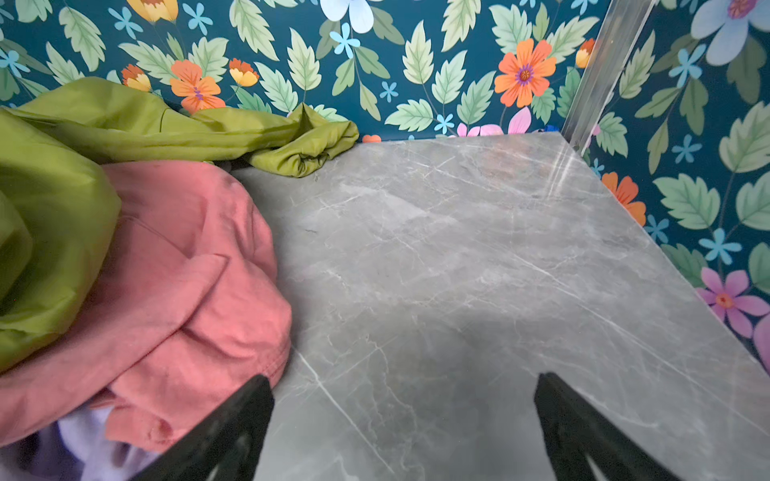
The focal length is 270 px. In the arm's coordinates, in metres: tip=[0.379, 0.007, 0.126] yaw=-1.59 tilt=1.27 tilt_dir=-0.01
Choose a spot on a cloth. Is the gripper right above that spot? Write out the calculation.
Cloth: at (179, 271)
Going straight down, the gripper lands at: (408, 451)
Error right in the picture ≈ -0.192 m
Error up in the picture ≈ 0.114 m
Picture right, in the arm's axes = (cos(yaw), sin(yaw)) = (cos(-1.59), sin(-1.59)) = (-0.019, -1.000)
Picture up, in the arm's axes = (-sin(yaw), cos(yaw)) = (1.000, -0.019)
Move = error right × picture right + error up × picture up = -0.192 × (-0.019, -1.000) + 0.114 × (1.000, -0.019) = (0.118, 0.190) m
Goal = tip + move = (0.379, 0.007) + (0.118, 0.190) = (0.497, 0.197) m
Distance to move = √(0.118² + 0.190²) = 0.224 m
Lined up (within 0.02 m)? 0.224 ≥ 0.02, so no
